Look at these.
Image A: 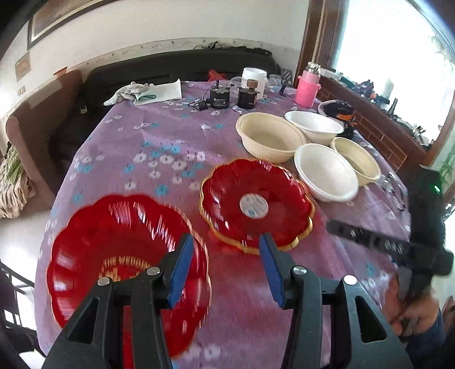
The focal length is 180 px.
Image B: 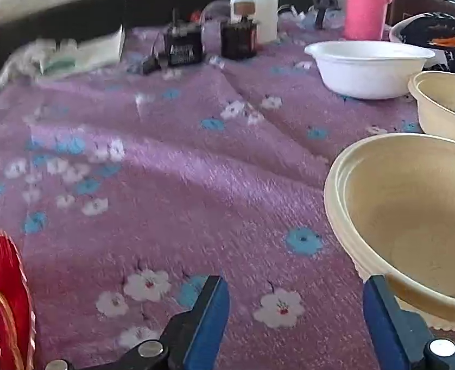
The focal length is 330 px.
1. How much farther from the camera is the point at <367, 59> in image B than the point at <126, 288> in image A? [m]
0.219
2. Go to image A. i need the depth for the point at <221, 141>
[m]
0.359
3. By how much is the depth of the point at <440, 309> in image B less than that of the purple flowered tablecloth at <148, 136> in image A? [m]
0.249
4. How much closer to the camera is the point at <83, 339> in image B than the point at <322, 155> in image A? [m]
0.154
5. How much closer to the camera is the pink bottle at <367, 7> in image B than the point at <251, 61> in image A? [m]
0.750
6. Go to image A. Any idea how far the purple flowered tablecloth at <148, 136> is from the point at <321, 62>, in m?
1.679
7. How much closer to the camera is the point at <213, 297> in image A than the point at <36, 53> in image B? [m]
0.395
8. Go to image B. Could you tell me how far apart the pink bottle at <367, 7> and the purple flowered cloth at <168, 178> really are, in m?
0.512
